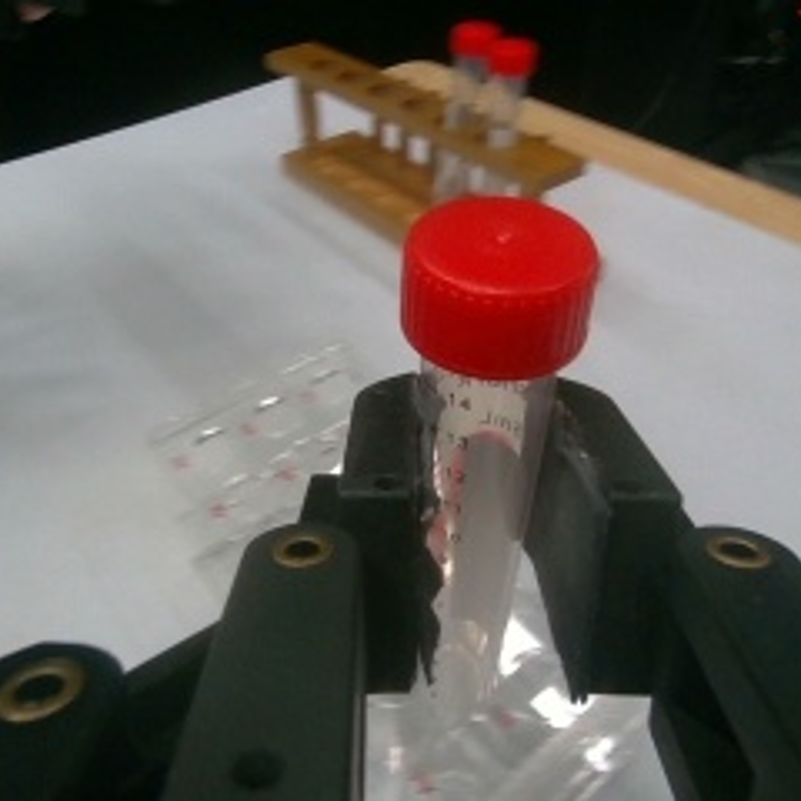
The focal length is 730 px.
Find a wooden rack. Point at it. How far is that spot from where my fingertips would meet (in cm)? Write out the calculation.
Where the fingertips would meet: pixel (463, 442), depth ≈ 11.2 cm
Wooden rack: pixel (368, 168), depth ≈ 50.2 cm
Forward = object depth - fingertip depth = 50.2 - 11.2 = 39.0 cm
Right of the fingertips ≈ -3.5 cm
Down from the fingertips ≈ -16.7 cm
Straight-line distance = sqrt(forward^2 + right^2 + down^2) = sqrt(39.0^2 + (-3.5)^2 + (-16.7)^2) = 42.6 cm
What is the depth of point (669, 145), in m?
1.649
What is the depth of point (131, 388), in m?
0.362
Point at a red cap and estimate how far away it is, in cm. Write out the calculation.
Position in the image: (498, 255)
Opposite edges: (406, 281), (592, 295)
Size in the image = sqrt((592 - 406)^2 + (295 - 281)^2) = 187 px
Actual size ≈ 1.6 cm
Depth = focal length * actual size / size in the image = 730 * 1.6 / 187 = 6.2 cm
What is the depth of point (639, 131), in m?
1.623
